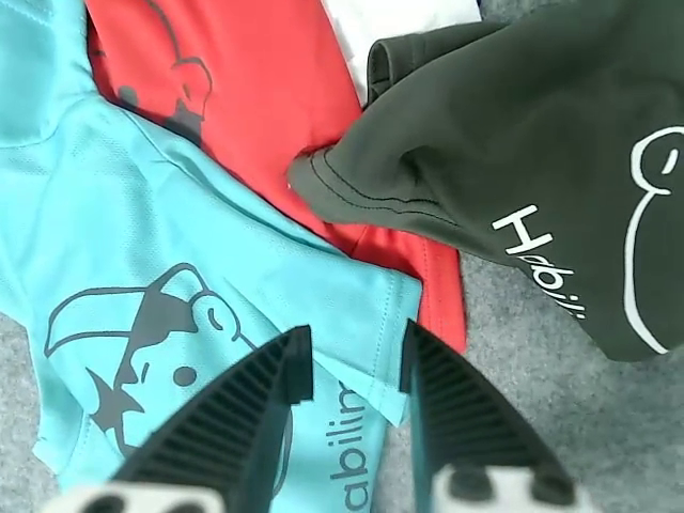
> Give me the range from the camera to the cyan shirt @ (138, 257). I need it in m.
0.220 m
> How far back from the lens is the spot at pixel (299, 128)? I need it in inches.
7.8 in
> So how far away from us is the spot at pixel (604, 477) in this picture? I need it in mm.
248 mm
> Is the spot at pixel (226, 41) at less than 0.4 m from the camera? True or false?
true
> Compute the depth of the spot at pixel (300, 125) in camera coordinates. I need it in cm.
19.9 cm
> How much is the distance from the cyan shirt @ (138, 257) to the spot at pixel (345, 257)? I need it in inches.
3.7 in
